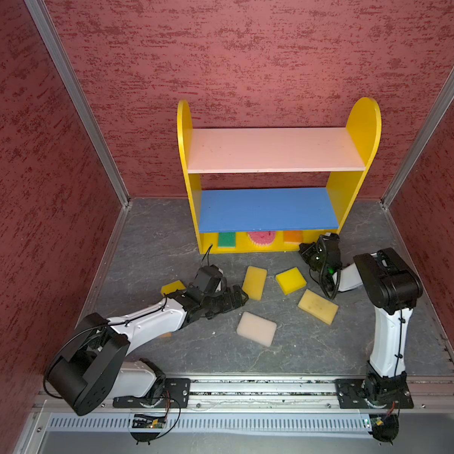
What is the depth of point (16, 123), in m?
0.676
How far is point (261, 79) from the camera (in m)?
0.864
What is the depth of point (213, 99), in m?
0.917
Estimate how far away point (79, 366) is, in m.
0.437
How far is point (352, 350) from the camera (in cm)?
83.2
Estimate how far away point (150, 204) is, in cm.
122.6
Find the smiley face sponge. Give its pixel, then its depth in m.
(264, 239), 1.036 m
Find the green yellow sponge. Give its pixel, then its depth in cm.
(226, 240), 106.1 cm
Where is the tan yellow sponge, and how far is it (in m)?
(323, 310), 0.891 m
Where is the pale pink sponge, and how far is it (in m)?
(260, 330), 0.855 m
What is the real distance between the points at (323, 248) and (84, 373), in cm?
67.0
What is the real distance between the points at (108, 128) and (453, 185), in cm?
120.9
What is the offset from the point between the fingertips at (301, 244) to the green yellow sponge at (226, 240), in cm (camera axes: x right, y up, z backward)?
-29.2, 1.6, 0.3
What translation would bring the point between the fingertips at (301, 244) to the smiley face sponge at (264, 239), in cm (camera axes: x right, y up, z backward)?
-14.6, 2.2, 2.7
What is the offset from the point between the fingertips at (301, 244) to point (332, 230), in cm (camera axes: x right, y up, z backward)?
9.5, 5.6, 7.4
